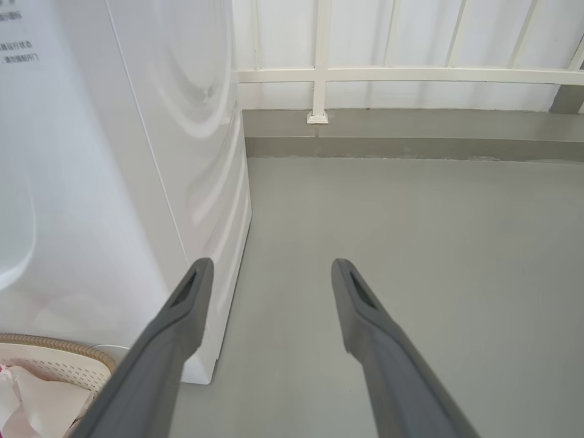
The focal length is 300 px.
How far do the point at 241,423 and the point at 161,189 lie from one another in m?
0.367

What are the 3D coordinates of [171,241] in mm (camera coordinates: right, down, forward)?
(-122, 23, 289)

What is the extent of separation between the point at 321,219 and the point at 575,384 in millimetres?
569

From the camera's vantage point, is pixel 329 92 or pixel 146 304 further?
pixel 329 92

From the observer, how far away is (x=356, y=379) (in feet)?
1.559

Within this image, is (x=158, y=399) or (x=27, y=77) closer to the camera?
(x=158, y=399)

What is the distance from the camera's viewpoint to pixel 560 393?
1.523ft

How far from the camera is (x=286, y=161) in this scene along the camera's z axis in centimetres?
107.4

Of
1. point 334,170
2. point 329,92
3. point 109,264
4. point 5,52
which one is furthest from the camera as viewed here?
point 329,92

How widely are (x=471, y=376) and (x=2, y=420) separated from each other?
0.675 meters

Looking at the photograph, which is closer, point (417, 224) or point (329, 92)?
point (417, 224)

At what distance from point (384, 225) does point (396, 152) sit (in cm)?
37.9

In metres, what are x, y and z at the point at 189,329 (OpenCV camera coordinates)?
(-0.028, 0.030, 0.076)

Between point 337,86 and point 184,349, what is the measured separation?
4.151ft

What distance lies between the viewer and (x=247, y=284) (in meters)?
0.627

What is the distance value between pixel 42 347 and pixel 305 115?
1089mm

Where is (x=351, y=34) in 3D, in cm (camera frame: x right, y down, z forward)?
(19.9, -63.0, 108.9)

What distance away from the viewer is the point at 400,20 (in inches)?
41.40

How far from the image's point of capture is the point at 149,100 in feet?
0.791

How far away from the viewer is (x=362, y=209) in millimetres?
849

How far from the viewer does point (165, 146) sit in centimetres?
27.2

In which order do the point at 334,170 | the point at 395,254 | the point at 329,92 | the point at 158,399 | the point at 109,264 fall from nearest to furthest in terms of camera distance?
the point at 158,399 < the point at 109,264 < the point at 395,254 < the point at 334,170 < the point at 329,92

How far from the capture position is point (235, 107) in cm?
57.4
